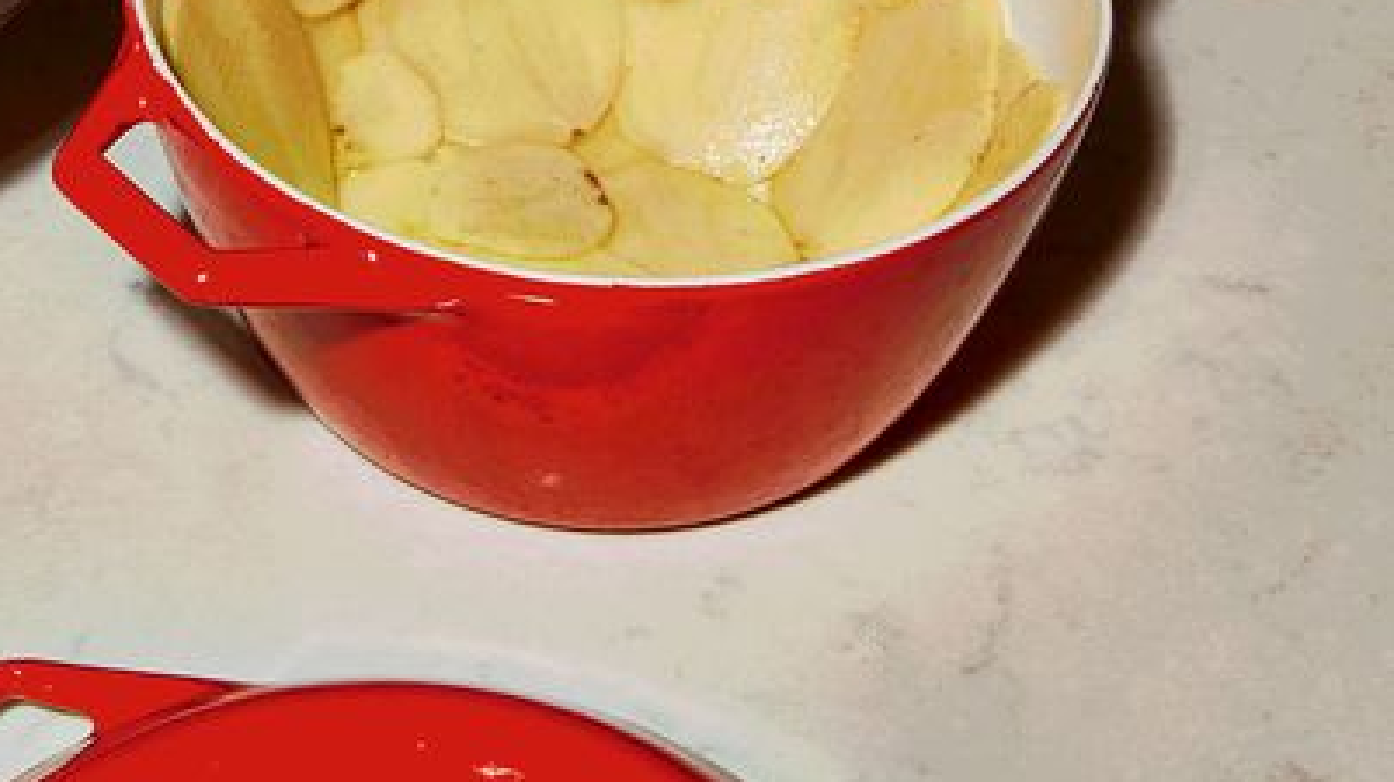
What's the as-the-crow-flies distance from the sliced potato at pixel x=898, y=123 to the red dutch oven at pixel x=547, y=335 (centimetres)? Round it.

Roughly 15 centimeters

Tell me the distance from the viewpoint to the sliced potato at pixel x=898, y=123. Measure in centimetres. Round it.

Roughly 102 centimeters

